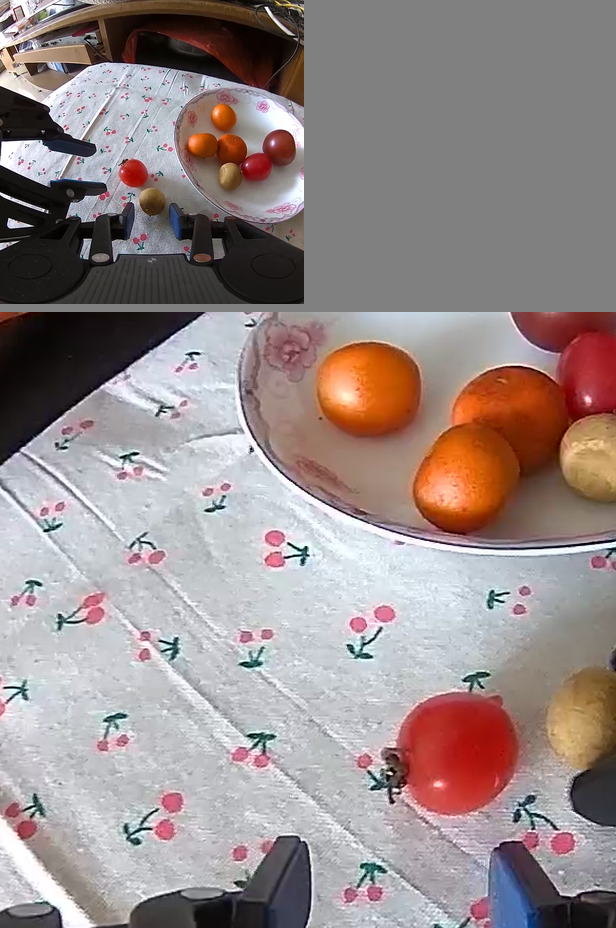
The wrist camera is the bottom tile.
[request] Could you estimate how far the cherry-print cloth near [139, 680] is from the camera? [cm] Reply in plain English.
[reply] Relative to the camera, the cherry-print cloth near [139, 680] sits at a depth of 21.6 centimetres.
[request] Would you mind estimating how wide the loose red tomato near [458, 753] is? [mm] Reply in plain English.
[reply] To grasp the loose red tomato near [458, 753], the gripper must open about 28 millimetres.
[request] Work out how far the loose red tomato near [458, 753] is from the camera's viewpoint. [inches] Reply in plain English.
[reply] The depth of the loose red tomato near [458, 753] is 6.7 inches.
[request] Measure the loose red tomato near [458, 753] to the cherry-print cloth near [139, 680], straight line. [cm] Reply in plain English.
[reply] The real-world distance between the loose red tomato near [458, 753] and the cherry-print cloth near [139, 680] is approximately 9.9 centimetres.
